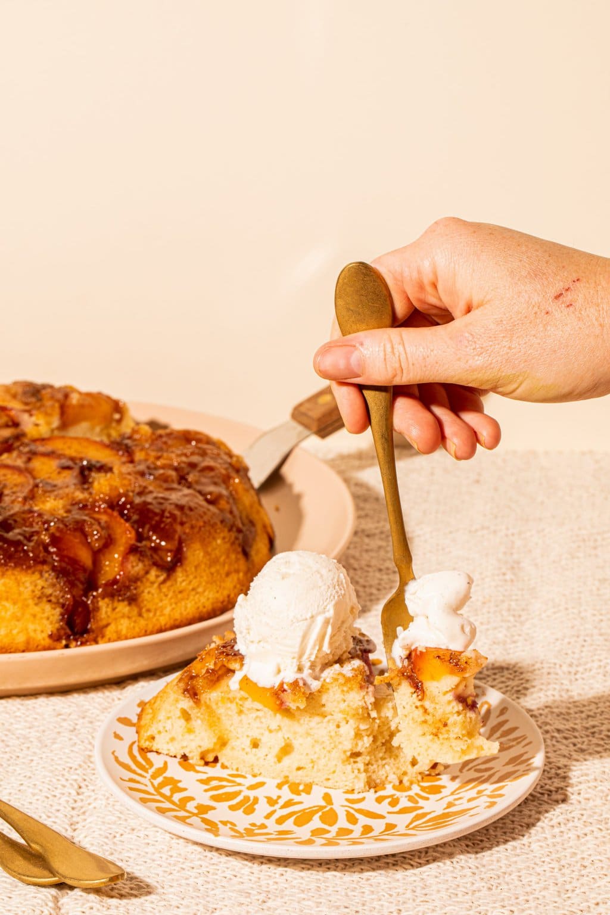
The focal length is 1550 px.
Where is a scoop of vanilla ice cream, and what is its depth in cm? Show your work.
Pixel: (293, 619)
Edge pixels: (233, 687), (332, 559)
Size in the image = sqrt((332 - 233)^2 + (687 - 559)^2) = 162 px
Physical size: about 6.2 cm
Depth = focal length * physical size / size in the image = 1550 * 6.2 / 162 = 59.3 cm
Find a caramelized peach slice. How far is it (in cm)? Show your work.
Pixel: (78, 448)
Edge pixels: (36, 440), (119, 457)
Size in the image = sqrt((119 - 36)^2 + (457 - 440)^2) = 85 px
Physical size: about 4.3 cm
Depth = focal length * physical size / size in the image = 1550 * 4.3 / 85 = 78.4 cm
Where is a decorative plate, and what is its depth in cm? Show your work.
Pixel: (314, 805)
Edge pixels: (117, 794), (534, 783)
Size in the image = sqrt((534 - 117)^2 + (794 - 783)^2) = 417 px
Physical size: about 15.6 cm
Depth = focal length * physical size / size in the image = 1550 * 15.6 / 417 = 58.0 cm
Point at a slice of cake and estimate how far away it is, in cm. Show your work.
Pixel: (316, 691)
Edge pixels: (171, 681), (476, 706)
Size in the image = sqrt((476 - 171)^2 + (706 - 681)^2) = 306 px
Physical size: about 11.8 cm
Depth = focal length * physical size / size in the image = 1550 * 11.8 / 306 = 59.8 cm
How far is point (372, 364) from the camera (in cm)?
63.4
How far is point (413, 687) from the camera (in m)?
0.598
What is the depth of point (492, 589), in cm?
80.3
